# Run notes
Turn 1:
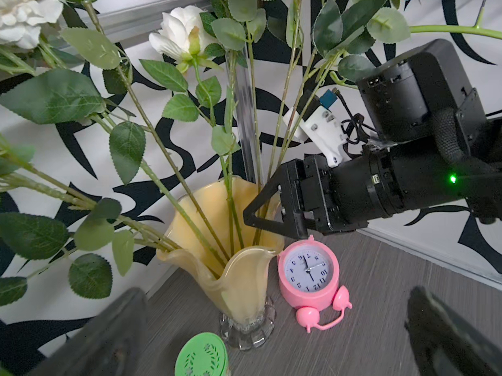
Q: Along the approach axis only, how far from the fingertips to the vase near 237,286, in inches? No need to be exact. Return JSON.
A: {"result_in": 6}
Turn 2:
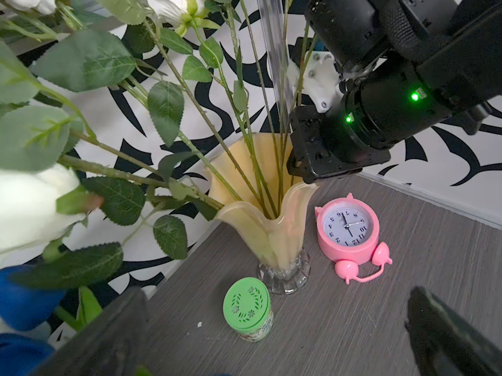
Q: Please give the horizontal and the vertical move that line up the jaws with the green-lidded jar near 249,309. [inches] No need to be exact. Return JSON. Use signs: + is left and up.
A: {"left_in": 1, "up_in": -11}
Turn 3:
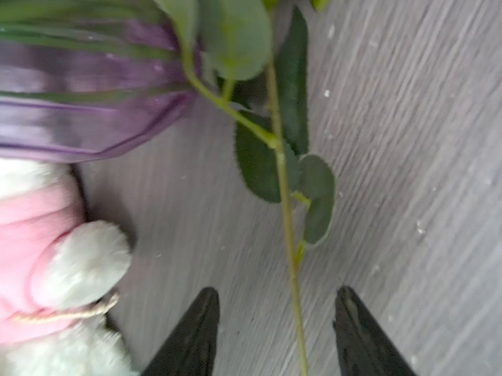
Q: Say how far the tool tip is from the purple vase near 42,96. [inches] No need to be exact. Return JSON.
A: {"result_in": 4}
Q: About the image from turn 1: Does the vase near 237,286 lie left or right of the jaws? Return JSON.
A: {"result": "left"}
